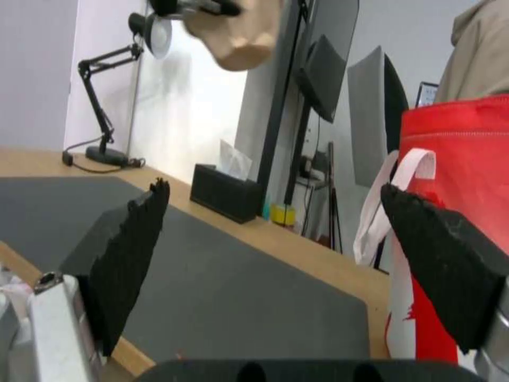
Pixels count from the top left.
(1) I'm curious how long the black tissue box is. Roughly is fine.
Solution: About 9 inches.
